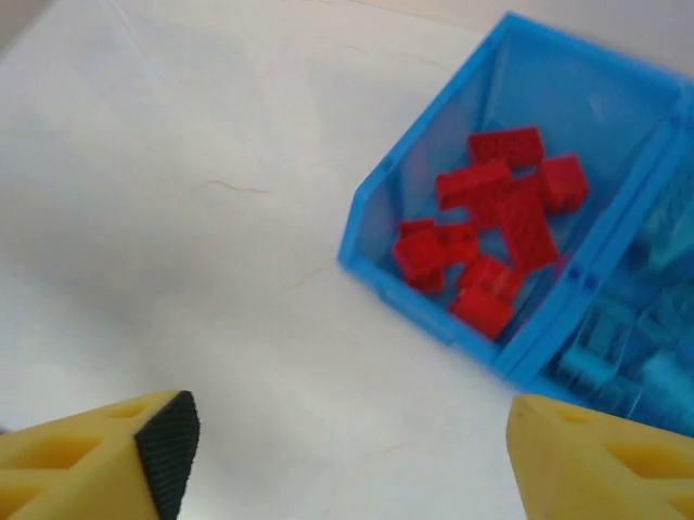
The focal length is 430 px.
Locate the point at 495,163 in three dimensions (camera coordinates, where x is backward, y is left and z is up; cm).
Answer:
(-37.9, -13.4, 8.7)

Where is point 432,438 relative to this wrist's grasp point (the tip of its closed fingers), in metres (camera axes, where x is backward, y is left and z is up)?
(-0.241, -0.067, -0.107)

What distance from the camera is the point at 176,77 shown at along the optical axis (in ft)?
1.717

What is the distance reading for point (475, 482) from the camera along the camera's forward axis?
1.048ft

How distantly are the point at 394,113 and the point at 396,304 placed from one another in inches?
8.87

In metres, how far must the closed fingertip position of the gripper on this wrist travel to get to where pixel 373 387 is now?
0.272

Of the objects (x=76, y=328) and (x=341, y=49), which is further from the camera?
(x=341, y=49)

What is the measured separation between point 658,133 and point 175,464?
340 mm

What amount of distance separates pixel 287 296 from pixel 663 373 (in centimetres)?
29.8

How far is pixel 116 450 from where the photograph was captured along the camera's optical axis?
66mm

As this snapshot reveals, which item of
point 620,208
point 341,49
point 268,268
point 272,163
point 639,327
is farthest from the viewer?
point 341,49

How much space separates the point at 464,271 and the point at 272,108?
284mm

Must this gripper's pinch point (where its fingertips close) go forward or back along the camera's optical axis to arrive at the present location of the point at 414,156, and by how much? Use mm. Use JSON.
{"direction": "forward", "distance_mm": 229}

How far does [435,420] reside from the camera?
0.339 m

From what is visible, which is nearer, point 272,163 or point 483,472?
point 483,472

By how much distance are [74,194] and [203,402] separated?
289 millimetres

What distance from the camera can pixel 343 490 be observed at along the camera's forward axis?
33.0 cm

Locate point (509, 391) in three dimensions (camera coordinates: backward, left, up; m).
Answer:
(-0.340, -0.131, -0.105)

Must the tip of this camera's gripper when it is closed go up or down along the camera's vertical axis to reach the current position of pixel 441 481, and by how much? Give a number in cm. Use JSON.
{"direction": "down", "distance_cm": 13.6}

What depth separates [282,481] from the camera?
338 millimetres

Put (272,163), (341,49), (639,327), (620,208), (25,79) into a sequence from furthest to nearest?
(25,79) > (341,49) > (272,163) > (639,327) > (620,208)

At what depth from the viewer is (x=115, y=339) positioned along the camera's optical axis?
15.89 inches

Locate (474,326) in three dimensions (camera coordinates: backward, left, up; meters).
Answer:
(-0.329, -0.100, -0.051)

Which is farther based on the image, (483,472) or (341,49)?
(341,49)

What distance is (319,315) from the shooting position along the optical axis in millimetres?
385

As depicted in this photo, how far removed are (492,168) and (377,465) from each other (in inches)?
10.56

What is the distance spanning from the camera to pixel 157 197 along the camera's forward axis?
458mm
